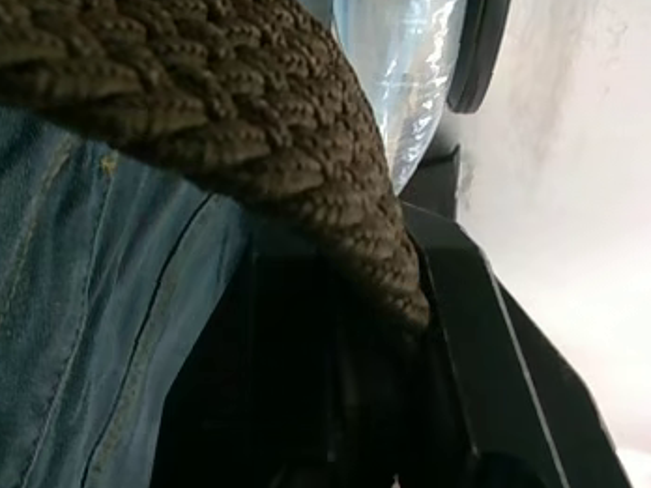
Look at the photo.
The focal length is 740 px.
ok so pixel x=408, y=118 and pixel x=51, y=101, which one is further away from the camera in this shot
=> pixel x=408, y=118
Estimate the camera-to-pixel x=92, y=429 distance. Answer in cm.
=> 28.1 centimeters
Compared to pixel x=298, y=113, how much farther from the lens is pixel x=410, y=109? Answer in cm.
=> 58.5 centimeters
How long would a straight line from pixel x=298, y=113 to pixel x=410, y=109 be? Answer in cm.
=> 59.9 centimeters
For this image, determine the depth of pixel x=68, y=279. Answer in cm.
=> 23.8 centimeters
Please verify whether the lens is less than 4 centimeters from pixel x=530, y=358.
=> no
